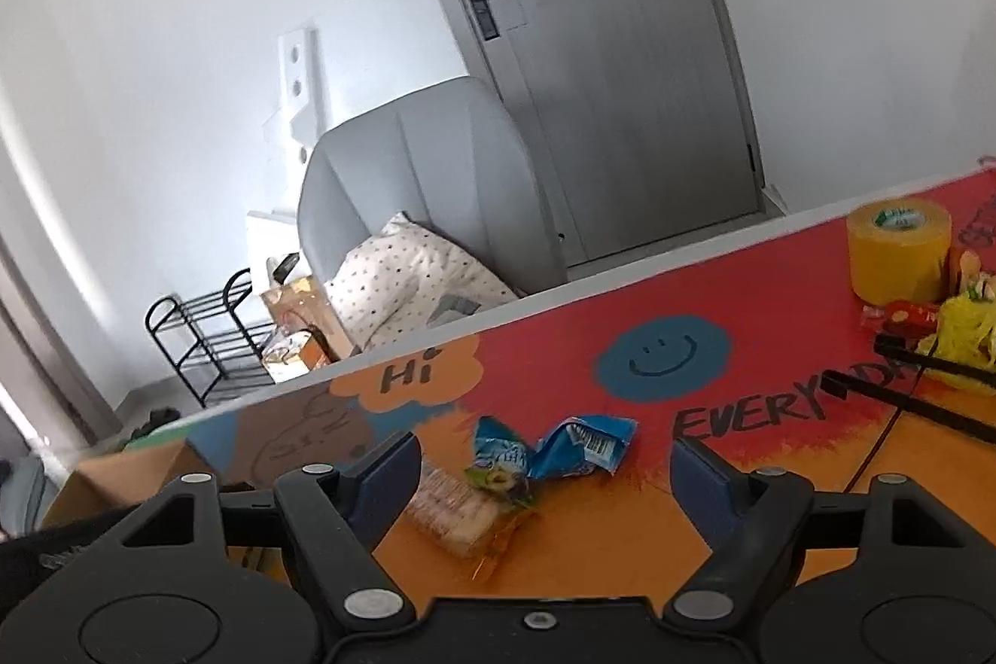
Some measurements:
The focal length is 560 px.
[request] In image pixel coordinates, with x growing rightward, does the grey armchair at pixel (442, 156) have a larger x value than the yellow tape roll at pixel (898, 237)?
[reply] No
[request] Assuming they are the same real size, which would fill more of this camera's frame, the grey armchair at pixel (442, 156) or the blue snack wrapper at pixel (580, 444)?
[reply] The blue snack wrapper
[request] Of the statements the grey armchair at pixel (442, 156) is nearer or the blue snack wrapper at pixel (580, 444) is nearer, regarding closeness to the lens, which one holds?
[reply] The blue snack wrapper is nearer
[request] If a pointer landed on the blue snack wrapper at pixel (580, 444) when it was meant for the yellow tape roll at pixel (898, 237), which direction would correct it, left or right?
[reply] Right
